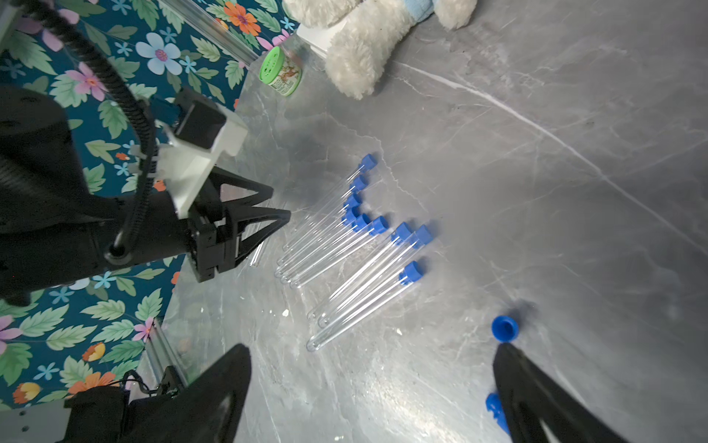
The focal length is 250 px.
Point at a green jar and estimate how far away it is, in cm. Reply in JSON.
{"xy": [281, 74], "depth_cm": 46.1}
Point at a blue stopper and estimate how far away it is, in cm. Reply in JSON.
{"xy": [505, 326], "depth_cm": 16.9}
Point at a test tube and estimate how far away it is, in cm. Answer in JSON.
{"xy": [399, 283], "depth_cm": 23.4}
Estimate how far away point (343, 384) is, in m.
0.244
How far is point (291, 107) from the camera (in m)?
0.480
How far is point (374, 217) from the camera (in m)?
0.277
